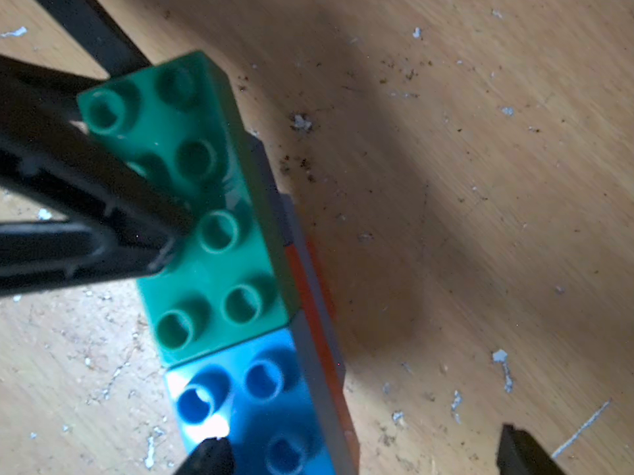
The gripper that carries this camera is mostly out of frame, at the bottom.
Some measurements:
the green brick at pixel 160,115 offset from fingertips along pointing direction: 4 centimetres
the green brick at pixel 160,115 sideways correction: left: 5 centimetres
